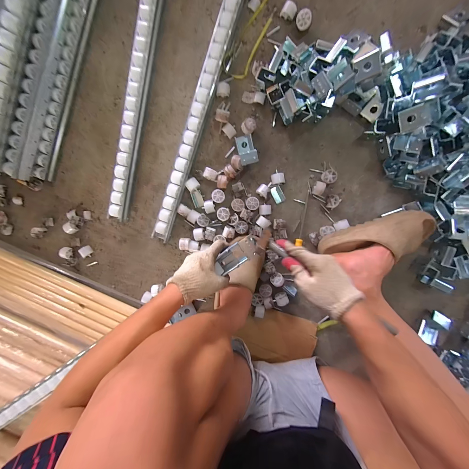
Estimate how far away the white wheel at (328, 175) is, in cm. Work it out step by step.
Edges: (320, 176), (337, 176)
True size ≈ 4.4 cm
Apparent size = 337 - 320 = 17 px
Focal length ≈ 200 px
Distance from the camera = focal length * true size / apparent size = 200 * 4.4 / 17 = 51.8 cm
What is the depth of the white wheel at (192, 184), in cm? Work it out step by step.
Edges: (186, 188), (197, 180)
True size ≈ 3.8 cm
Apparent size = sqrt((197 - 186)^2 + (188 - 180)^2) = 14 px
Distance from the camera = focal length * true size / apparent size = 200 * 3.8 / 14 = 54.3 cm
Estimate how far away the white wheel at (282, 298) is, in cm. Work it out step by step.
Edges: (281, 291), (281, 307)
True size ≈ 4.3 cm
Apparent size = 307 - 291 = 16 px
Distance from the camera = focal length * true size / apparent size = 200 * 4.3 / 16 = 53.8 cm
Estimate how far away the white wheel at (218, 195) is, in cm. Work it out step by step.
Edges: (218, 189), (218, 203)
True size ≈ 4.1 cm
Apparent size = 203 - 189 = 14 px
Distance from the camera = focal length * true size / apparent size = 200 * 4.1 / 14 = 58.6 cm
